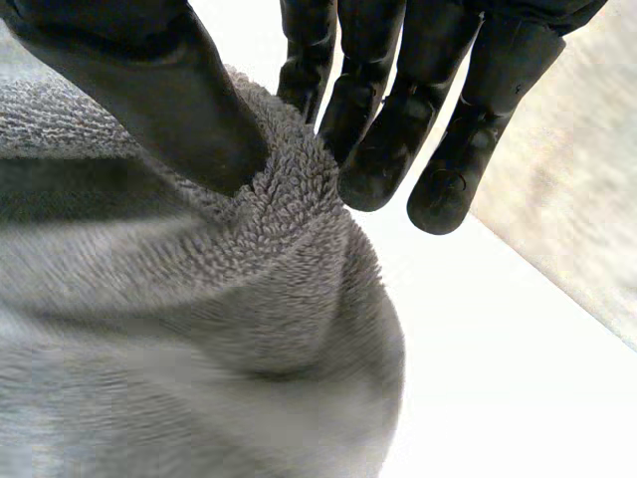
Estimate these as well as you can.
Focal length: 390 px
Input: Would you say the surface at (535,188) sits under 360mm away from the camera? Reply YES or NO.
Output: NO
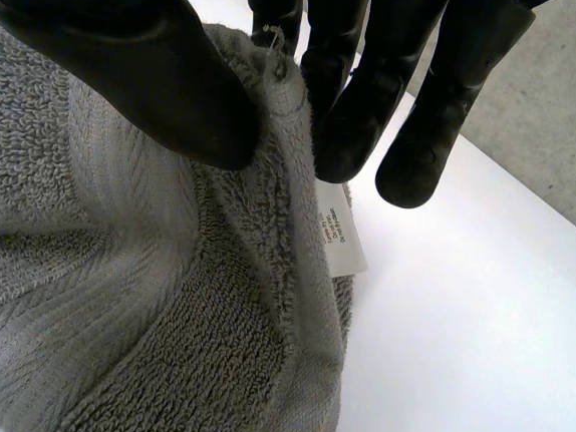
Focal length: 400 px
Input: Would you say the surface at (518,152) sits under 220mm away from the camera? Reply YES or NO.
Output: NO
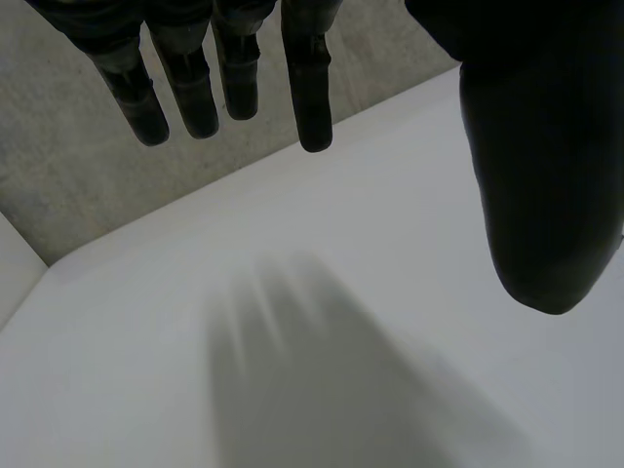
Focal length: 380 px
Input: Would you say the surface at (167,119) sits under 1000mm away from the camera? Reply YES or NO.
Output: YES
